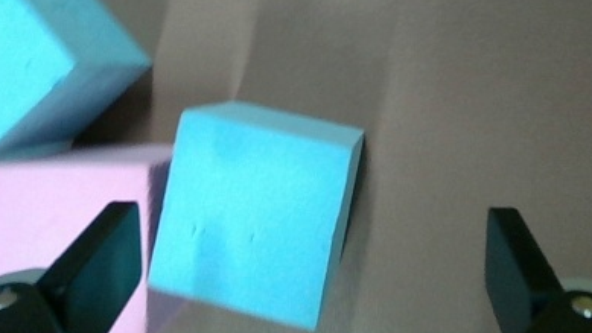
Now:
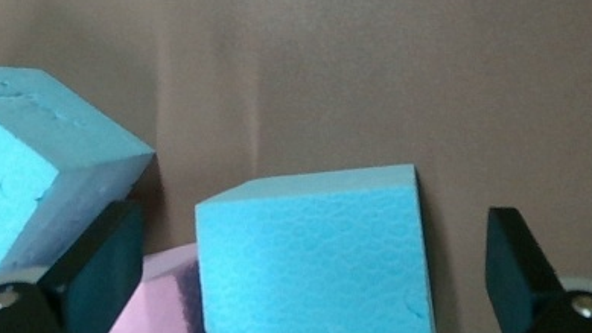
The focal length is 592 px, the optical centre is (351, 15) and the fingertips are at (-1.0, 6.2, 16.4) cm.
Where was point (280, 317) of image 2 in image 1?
[221, 214]
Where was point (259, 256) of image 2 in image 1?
[219, 165]
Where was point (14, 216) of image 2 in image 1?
[33, 92]
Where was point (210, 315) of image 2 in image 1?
[169, 197]
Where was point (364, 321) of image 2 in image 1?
[283, 236]
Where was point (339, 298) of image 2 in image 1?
[270, 213]
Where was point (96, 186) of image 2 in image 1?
[100, 82]
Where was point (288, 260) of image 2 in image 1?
[240, 175]
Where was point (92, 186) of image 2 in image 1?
[96, 81]
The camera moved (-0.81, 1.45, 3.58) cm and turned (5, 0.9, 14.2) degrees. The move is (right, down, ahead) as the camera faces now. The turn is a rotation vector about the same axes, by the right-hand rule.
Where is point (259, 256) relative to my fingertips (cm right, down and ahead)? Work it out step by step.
Same point in image 1: (219, 165)
Lens distortion: small
Corrected for the turn = (219, 165) rotated by (-5, -0.9, -14.2) degrees = (254, 252)
Disparity in x = 254 − 259 = -5 px, too small to triangulate
Depth by eye ≈ 15.3 cm
Right of the camera = (x − centre x) × depth / focal length = (259 − 351) × 15.3 / 592 = -2.4 cm
Down from the camera = (y − centre y) × depth / focal length = (256 − 15) × 15.3 / 592 = 6.2 cm
From the fingertips = (right, down, depth) − fingertips = (-2.4, 6.2, 15.3) − (-1.0, 6.2, 16.4) = (-1.4, 0.0, -1.1) cm
Is that point where the fingertips would close? yes
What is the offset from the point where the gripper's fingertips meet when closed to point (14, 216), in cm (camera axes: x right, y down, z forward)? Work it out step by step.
Same point in image 1: (33, 92)
Lens distortion: small
Corrected for the turn = (33, 92) rotated by (-5, -0.9, -14.2) degrees = (50, 225)
Disparity in x = 50 − 14 = 36 px
Pixels from centre = 50 − 351 = -301 px
Depth = (focal length × move right − pixels from centre × move ahead) / disparity = (592 × (-0.81) − (-301) × 3.58) / 36 = (-479.52 − (-1077.58)) / 36 = 598.06 / 36 = 16.6 cm
Right of the camera = (x − centre x) × depth / focal length = (14 − 351) × 16.6 / 592 = -9.4 cm
Down from the camera = (y − centre y) × depth / focal length = (216 − 15) × 16.6 / 592 = 5.6 cm
From the fingertips = (right, down, depth) − fingertips = (-9.4, 5.6, 16.6) − (-1.0, 6.2, 16.4) = (-8.4, -0.6, 0.2) cm
Is that point where the fingertips would close? no
